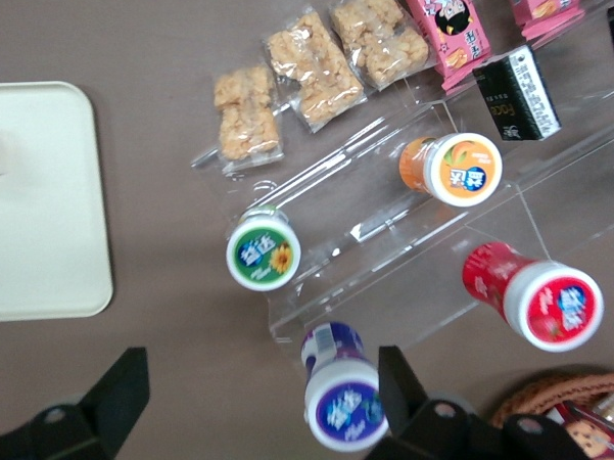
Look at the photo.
1. How far am I from the blue gum seen at (343, 399), measured at the fingertips?
Around 118 millimeters to the blue gum seen at (343, 399).
2. How far am I from the green gum seen at (263, 256), measured at the fingertips?
Around 141 millimeters to the green gum seen at (263, 256).
